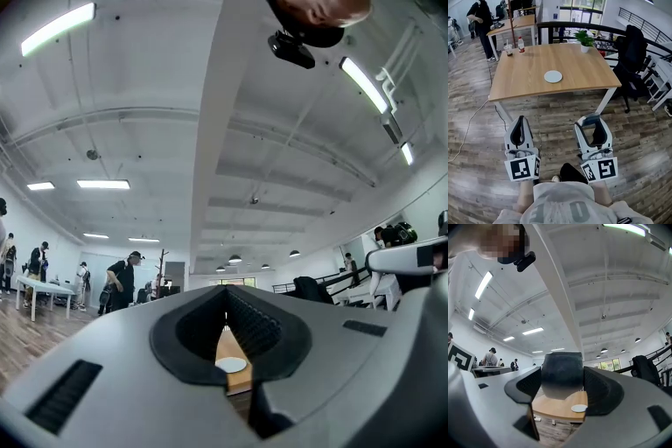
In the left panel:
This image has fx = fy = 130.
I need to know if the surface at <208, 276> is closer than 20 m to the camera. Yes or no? yes
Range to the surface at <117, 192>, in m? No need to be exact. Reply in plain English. The distance from the camera to the surface at <117, 192> is 3.38 m.
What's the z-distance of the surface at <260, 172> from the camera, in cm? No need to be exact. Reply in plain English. The surface at <260, 172> lies at roughly 320 cm from the camera.
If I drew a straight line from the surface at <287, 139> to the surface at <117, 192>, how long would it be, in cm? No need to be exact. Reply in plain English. The actual distance between the surface at <287, 139> and the surface at <117, 192> is close to 466 cm.
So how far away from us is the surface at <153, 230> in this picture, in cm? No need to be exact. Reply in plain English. From the viewpoint of this photo, the surface at <153, 230> is 575 cm away.
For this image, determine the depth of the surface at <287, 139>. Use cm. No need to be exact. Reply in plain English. The distance from the camera to the surface at <287, 139> is 205 cm.
